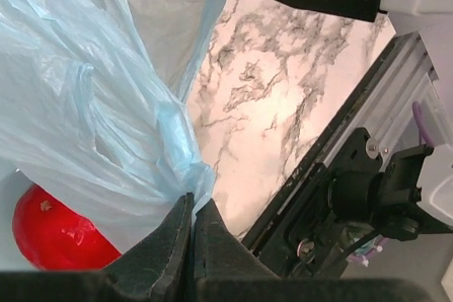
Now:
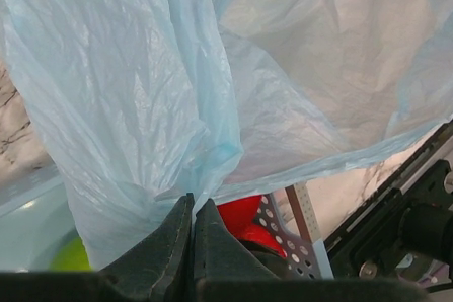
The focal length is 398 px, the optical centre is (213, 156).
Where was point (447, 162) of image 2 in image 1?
[364, 129]
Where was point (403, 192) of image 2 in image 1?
[327, 165]
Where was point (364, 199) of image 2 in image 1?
[286, 177]
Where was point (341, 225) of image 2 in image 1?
[267, 207]
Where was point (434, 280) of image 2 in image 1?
[379, 249]
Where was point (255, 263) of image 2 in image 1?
on the gripper
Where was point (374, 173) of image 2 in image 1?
[291, 150]
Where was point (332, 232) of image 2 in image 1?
[259, 216]
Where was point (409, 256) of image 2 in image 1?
[348, 229]
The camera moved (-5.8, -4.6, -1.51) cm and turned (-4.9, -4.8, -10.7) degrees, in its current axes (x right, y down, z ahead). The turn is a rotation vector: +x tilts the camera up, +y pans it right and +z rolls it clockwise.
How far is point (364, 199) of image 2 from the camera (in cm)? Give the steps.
Same point in image 1: (286, 177)
Lens distortion: small
Without the rotation = (286, 177) rotated by (4.9, 4.8, 10.7) degrees = (319, 160)
Shift in x = 319 - 364 = -45 px
Pixels from centre = 319 - 213 = 106 px
Depth = (focal length * move right - pixels from centre * move ahead) / shift = (398 * (-5.8) - 106 * (-1.51)) / (-45) = (-2308.4 - (-160.06)) / (-45) = -2148.34 / (-45) = 47.7 cm
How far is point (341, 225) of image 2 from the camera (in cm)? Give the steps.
Same point in image 1: (267, 207)
Lens distortion: small
Without the rotation = (267, 207) rotated by (4.9, 4.8, 10.7) degrees = (293, 186)
Shift in x = 293 - 341 = -48 px
Pixels from centre = 293 - 213 = 80 px
Depth = (focal length * move right - pixels from centre * move ahead) / shift = (398 * (-5.8) - 80 * (-1.51)) / (-48) = (-2308.4 - (-120.8)) / (-48) = -2187.6 / (-48) = 45.6 cm
